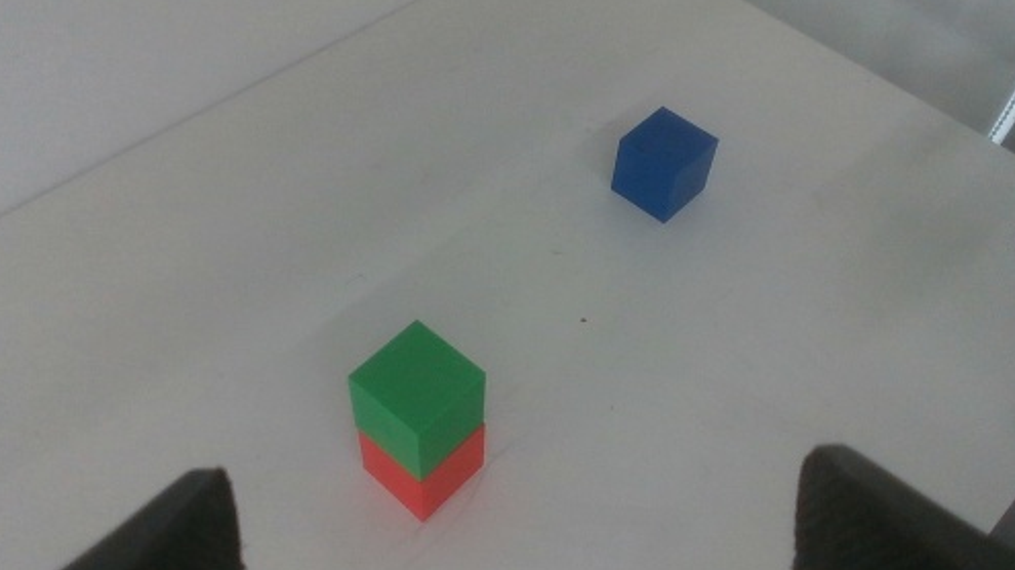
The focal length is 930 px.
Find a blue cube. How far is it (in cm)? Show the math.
Pixel: (667, 148)
Endpoints: (637, 204), (687, 121)
Span in pixels = √((687 − 637)² + (204 − 121)²) = 97 px
Actual span ≈ 6.8 cm
Depth = focal length × actual span ÷ span in pixels = 930 × 6.8 ÷ 97 = 65.2 cm
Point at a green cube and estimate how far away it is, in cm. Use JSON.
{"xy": [417, 386], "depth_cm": 46.2}
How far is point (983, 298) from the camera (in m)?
0.63
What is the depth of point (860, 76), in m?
0.78
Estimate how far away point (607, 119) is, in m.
0.75
